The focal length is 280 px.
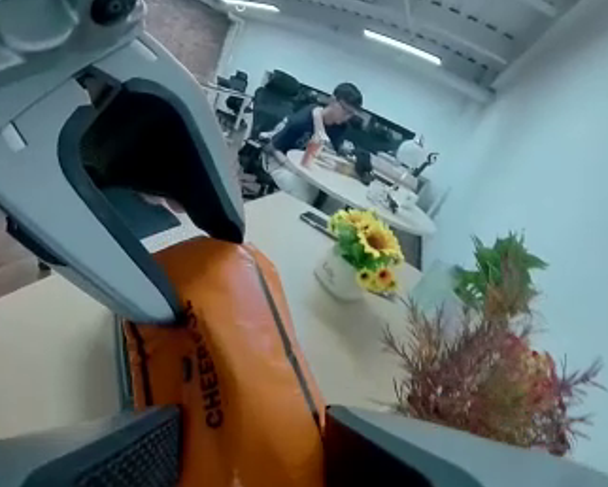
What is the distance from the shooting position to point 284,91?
2.248 m

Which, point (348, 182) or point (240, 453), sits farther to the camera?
point (348, 182)

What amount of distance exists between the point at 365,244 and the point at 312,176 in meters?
0.965

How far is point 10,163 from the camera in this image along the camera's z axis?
2.28 inches

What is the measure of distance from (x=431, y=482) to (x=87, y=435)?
0.264 ft

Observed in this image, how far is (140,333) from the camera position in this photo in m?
0.103

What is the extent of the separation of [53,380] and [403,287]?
2.571 feet

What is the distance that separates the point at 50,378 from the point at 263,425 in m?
0.314

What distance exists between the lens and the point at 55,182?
69 mm

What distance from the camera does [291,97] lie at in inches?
90.00

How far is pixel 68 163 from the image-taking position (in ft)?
0.240

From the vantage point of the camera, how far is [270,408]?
8.4 cm

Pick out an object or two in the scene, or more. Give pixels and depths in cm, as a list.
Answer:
- orange pack (240,416): 7.9 cm

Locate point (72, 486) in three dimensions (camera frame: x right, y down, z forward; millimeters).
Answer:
(-42, 45, 31)

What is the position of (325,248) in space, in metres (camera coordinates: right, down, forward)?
(0.060, 0.012, 0.781)

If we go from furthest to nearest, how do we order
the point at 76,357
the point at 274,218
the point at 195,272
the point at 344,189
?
the point at 344,189 → the point at 274,218 → the point at 76,357 → the point at 195,272

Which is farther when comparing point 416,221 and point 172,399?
point 416,221

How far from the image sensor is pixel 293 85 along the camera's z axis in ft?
7.422
